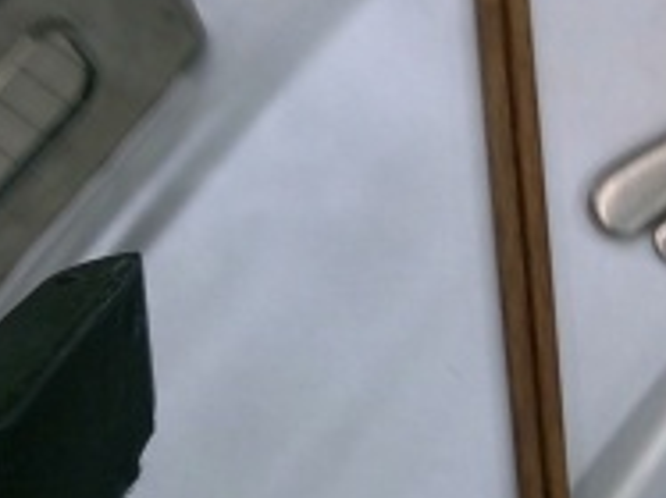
> Please determine whether the point at (318, 101) is closer to the camera than the point at (101, 460). Return a boolean.
False
> the point at (496, 286) further than 140 mm from cam
Return a boolean.
True
> Please report the distance between the lens and the point at (119, 168). In mm, please.
206
> Camera distance of the point at (126, 165)? In mm, please.
206
> What's the range from the camera to the point at (464, 336)? In mm, please.
192
> Compute the depth of the point at (325, 204) in camera coordinates. In mm, please.
201
